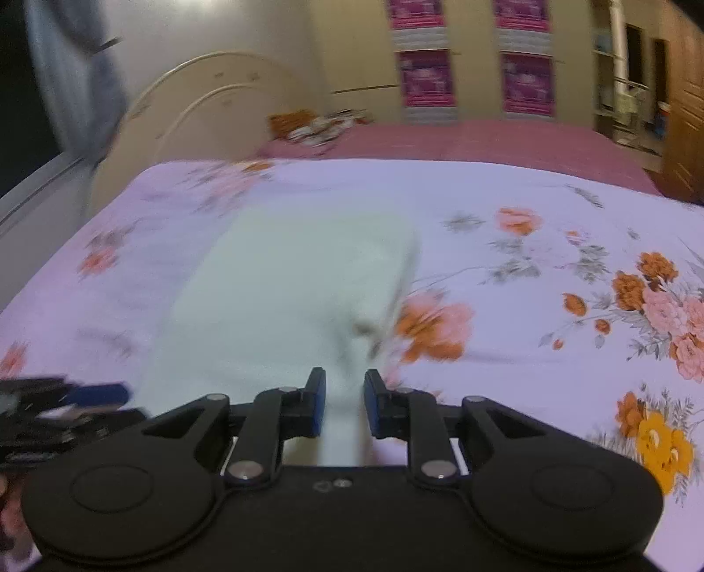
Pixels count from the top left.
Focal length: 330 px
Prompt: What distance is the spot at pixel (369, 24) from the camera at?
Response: 1.71 metres.

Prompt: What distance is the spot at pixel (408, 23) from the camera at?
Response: 1.62 metres.

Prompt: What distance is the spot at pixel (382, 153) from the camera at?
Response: 1.42 metres.

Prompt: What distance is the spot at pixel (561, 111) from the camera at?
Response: 1.66 metres.

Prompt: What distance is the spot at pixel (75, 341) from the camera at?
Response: 0.28 metres.

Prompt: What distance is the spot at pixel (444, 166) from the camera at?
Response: 0.41 metres.

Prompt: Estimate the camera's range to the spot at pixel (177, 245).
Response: 0.39 metres.

